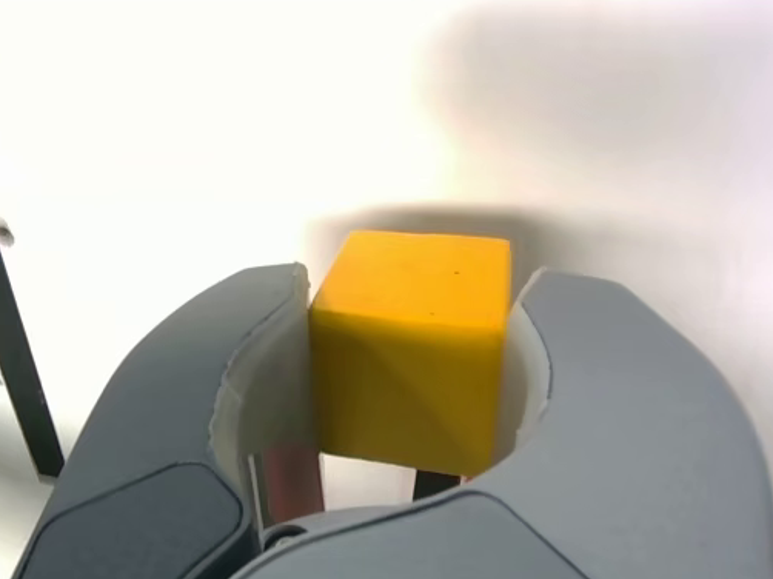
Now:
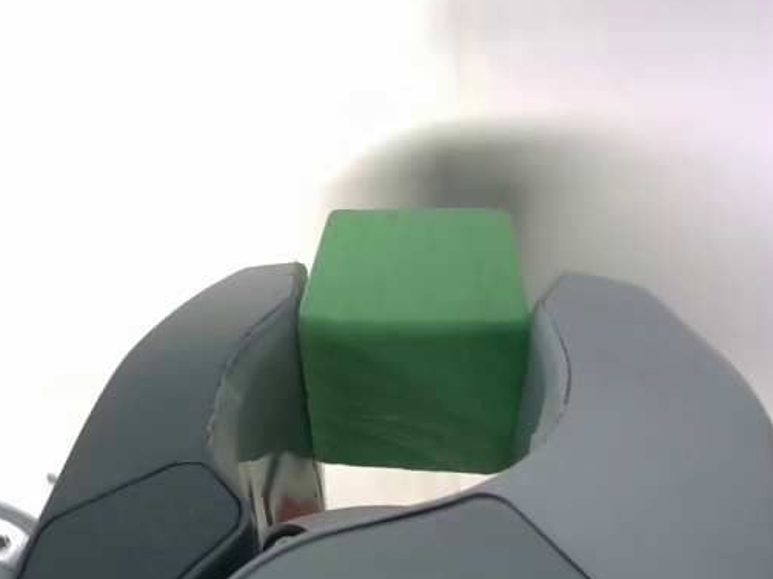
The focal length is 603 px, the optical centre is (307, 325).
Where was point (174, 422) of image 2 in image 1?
on the gripper
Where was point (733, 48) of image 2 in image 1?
out of view
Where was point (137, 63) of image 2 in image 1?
out of view
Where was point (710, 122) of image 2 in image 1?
out of view
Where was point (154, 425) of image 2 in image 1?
on the gripper
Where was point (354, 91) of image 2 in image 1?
out of view
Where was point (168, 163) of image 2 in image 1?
out of view
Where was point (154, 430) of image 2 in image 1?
on the gripper
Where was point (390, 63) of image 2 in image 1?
out of view
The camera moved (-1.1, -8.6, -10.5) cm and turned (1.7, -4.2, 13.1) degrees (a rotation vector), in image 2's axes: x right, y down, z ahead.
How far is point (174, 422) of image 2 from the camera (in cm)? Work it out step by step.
Match in image 1: it moves with the camera, so can't triangulate
Depth by eye ≈ 8.0 cm
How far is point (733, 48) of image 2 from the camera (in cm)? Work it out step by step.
Match in image 1: out of view, so can't triangulate
Depth by eye ≈ 18.8 cm
